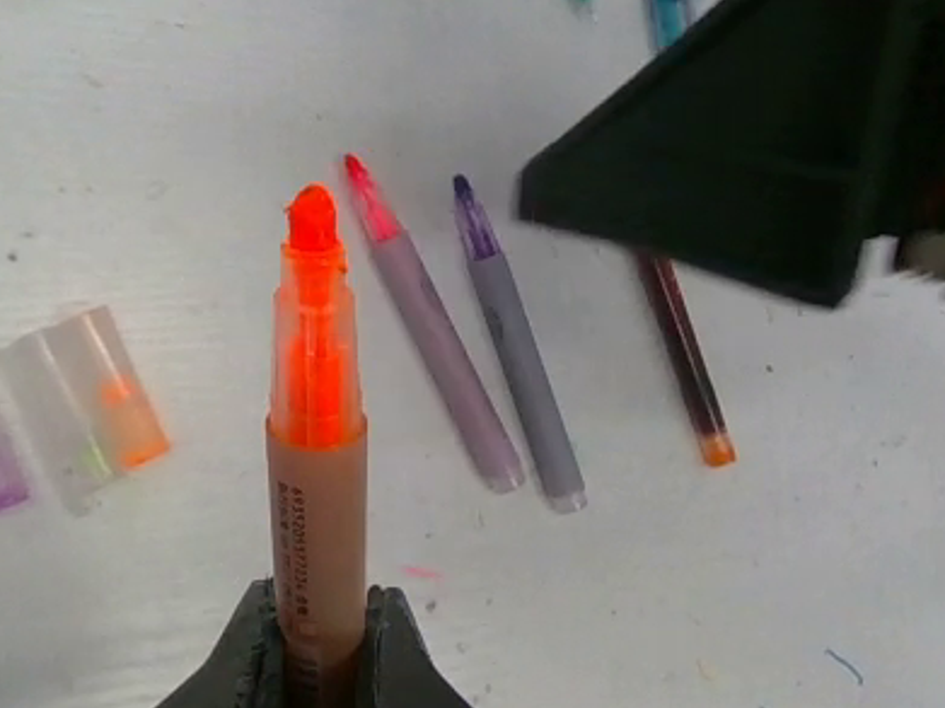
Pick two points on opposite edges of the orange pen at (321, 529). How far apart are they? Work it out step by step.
True size ≈ 1.0 cm
Opposite edges: (271, 529), (363, 529)
Size in pixels = 363 − 271 = 92 px
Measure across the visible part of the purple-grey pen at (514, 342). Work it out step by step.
True size ≈ 10.7 cm
Opposite edges: (459, 178), (572, 512)
Size in pixels = √((572 − 459)² + (512 − 178)²) = 353 px
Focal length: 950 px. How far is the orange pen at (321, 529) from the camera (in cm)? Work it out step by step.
Depth = focal length × true size / size in pixels = 950 × 1.0 / 92 = 10.3 cm
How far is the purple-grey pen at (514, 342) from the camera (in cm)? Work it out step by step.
Depth = focal length × true size / size in pixels = 950 × 10.7 / 353 = 28.8 cm
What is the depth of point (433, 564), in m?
0.271
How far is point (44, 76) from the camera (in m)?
0.228
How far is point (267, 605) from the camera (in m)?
0.131
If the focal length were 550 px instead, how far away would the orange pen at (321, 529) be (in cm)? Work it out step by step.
Depth = focal length × true size / size in pixels = 550 × 1.0 / 92 = 6.0 cm
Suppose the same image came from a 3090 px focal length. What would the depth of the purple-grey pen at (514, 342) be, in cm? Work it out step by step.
Depth = focal length × true size / size in pixels = 3090 × 10.7 / 353 = 93.7 cm
